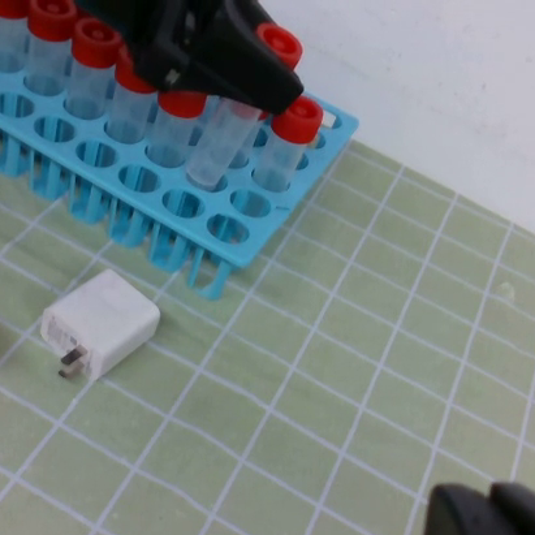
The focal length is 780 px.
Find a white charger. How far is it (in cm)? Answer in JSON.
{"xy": [103, 319], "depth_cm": 43.5}
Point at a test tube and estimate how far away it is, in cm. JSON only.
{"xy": [297, 124], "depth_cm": 46.6}
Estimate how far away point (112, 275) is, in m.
0.456
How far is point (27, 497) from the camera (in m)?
0.391
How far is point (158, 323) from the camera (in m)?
0.478
